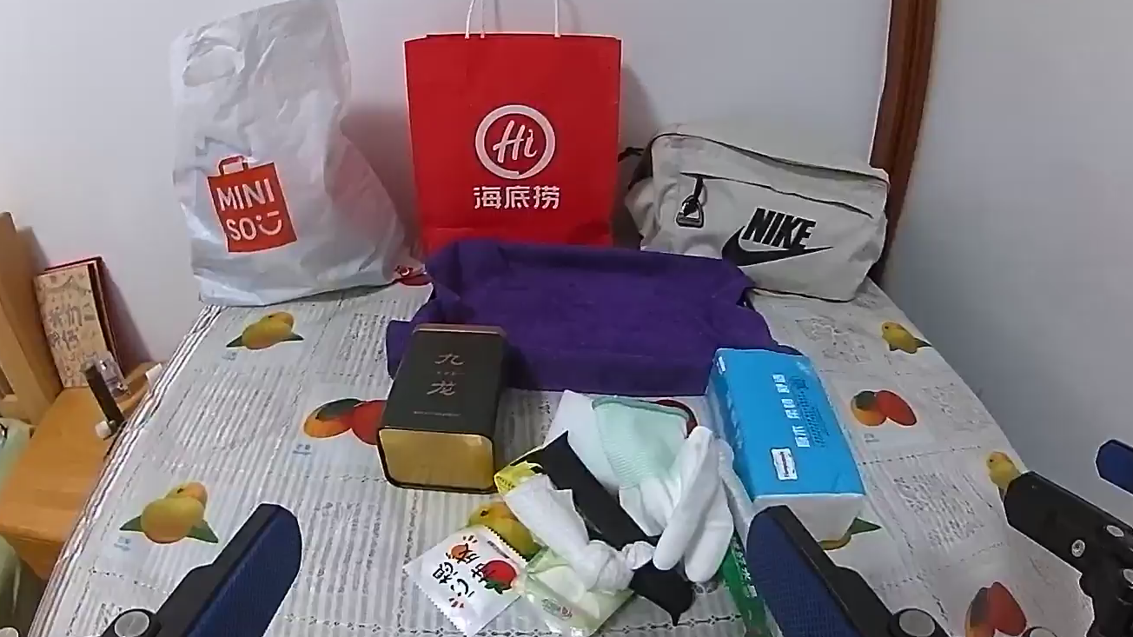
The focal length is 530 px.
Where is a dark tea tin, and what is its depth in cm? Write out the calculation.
Position in the image: (444, 406)
Endpoints: (386, 402), (497, 412)
Apparent span = sqrt((497 - 386)^2 + (412 - 402)^2) = 111 px
Actual span ≈ 7.8 cm
Distance = focal length * actual span / apparent span = 530 * 7.8 / 111 = 37.2 cm
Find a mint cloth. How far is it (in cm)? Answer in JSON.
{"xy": [635, 436], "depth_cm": 31.9}
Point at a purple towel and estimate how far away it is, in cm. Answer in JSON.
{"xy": [579, 310], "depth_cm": 56.0}
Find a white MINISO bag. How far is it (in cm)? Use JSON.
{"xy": [266, 162], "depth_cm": 44.4}
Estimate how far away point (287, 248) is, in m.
0.506
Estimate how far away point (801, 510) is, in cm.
30.9
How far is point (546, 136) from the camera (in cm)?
54.2
